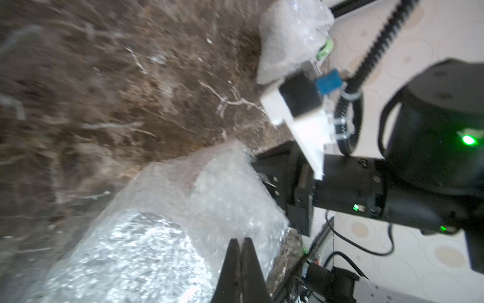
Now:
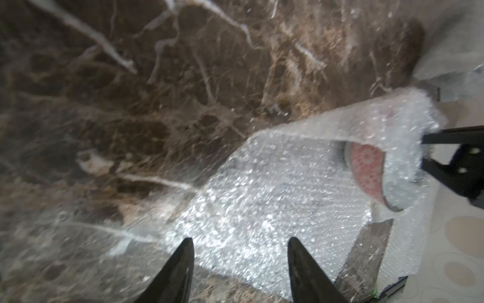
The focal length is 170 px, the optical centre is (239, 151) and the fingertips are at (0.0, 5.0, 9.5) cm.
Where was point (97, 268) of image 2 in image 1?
out of view
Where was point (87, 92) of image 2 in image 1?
out of view
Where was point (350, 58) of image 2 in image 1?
[175, 100]
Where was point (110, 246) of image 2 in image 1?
out of view
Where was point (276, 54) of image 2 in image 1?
[53, 150]
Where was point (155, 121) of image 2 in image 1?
out of view
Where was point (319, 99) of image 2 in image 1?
[150, 155]
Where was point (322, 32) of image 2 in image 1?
[118, 96]
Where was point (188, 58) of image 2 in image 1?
out of view
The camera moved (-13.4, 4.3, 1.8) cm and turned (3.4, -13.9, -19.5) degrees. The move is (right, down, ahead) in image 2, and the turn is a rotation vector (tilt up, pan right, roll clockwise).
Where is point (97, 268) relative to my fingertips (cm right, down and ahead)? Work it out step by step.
In image 1: out of view, so can't triangulate
Depth by eye ≈ 10.9 cm
Right of the camera ≈ -9.2 cm
Down from the camera ≈ 7.0 cm
From the fingertips = (right, down, depth) − fingertips = (-9.2, 7.0, 10.9) − (0.0, 5.0, 9.5) = (-9.2, 2.0, 1.4) cm
If I closed now, would that point be between the fingertips? no
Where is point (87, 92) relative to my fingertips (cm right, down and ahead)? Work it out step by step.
In image 1: out of view, so can't triangulate
Depth by eye ≈ 9.1 cm
Right of the camera ≈ -8.2 cm
Down from the camera ≈ -3.0 cm
From the fingertips = (right, down, depth) − fingertips = (-8.2, -3.0, 9.1) − (0.0, 5.0, 9.5) = (-8.2, -8.0, -0.4) cm
If I closed now, would that point be between the fingertips? no
